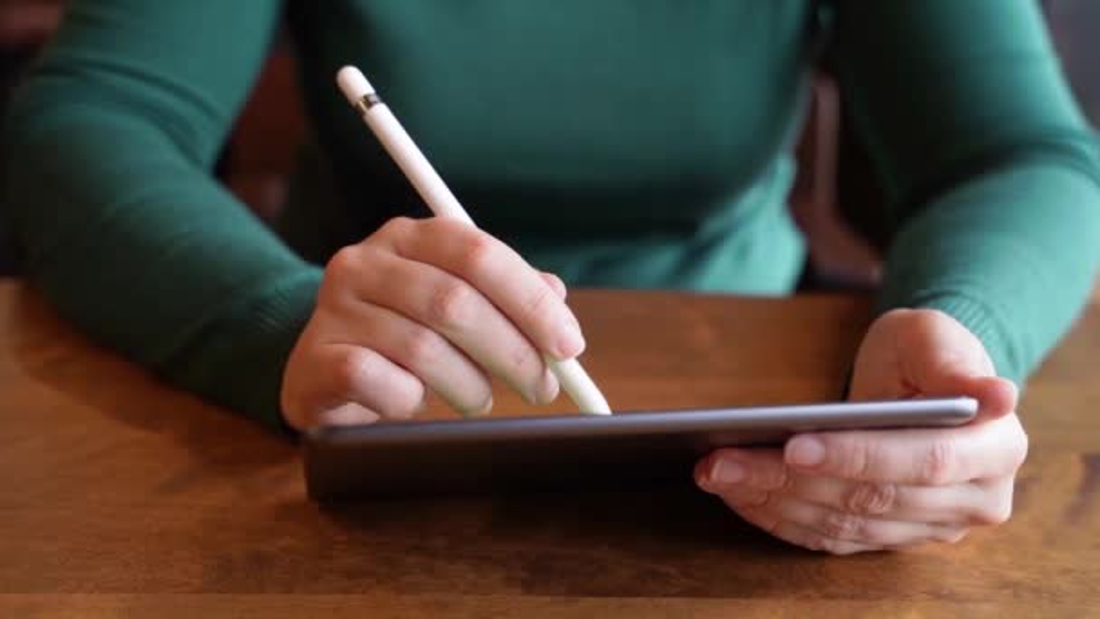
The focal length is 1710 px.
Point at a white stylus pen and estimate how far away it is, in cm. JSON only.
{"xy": [445, 209], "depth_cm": 64.1}
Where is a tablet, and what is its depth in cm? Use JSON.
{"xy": [576, 447], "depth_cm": 57.1}
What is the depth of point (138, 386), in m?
0.731
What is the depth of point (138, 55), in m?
0.818
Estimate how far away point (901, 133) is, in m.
0.875
